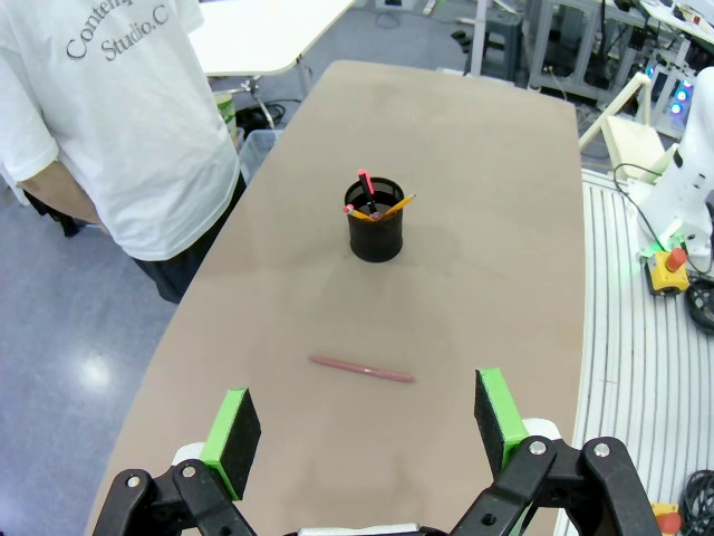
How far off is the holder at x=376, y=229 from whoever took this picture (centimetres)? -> ~55 centimetres
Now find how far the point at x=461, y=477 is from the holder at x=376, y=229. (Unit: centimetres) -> ~34 centimetres
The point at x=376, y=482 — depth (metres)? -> ~0.45 metres
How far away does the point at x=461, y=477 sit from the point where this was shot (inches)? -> ~18 inches
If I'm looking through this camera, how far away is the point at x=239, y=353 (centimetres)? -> ~55 centimetres
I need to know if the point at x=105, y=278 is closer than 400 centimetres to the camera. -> Yes
